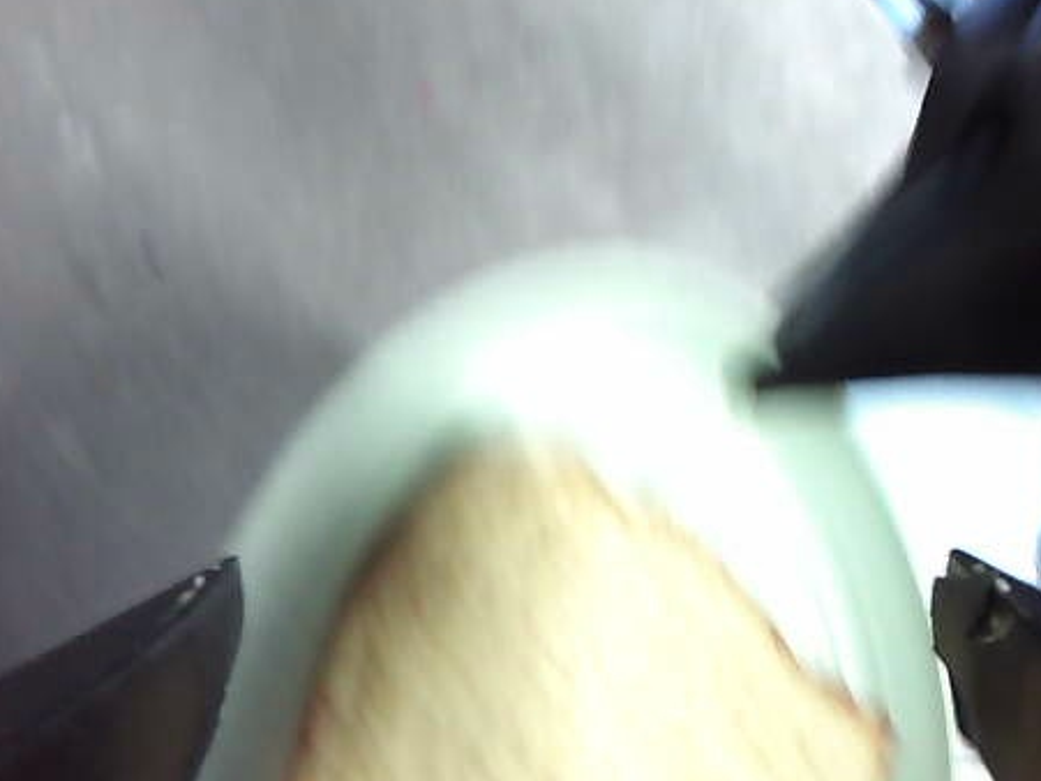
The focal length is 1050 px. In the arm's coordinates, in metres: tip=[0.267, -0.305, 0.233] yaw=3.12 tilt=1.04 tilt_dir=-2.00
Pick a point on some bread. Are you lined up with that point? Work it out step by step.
Bread: pixel (575, 722)
Spot straight below the gripper: (447, 667)
Error right in the image: about 0.018 m
Error up in the image: about -0.008 m
Image right, in the arm's axes = (cos(yaw), sin(yaw)) = (cos(3.12), sin(3.12)) = (-1.000, 0.022)
Image up, in the arm's axes = (-sin(yaw), cos(yaw)) = (-0.022, -1.000)
Move = error right * image right + error up * image up = 0.018 * (-1.000, 0.022) + (-0.008) * (-0.022, -1.000) = (-0.018, 0.008) m
Goal = tip + move = (0.267, -0.305) + (-0.018, 0.008) = (0.249, -0.297) m
Distance to move = sqrt((-0.018)^2 + 0.008^2) = 0.01970 m
Lined up (within 0.02 m)? 0.01970 < 0.02, so yes
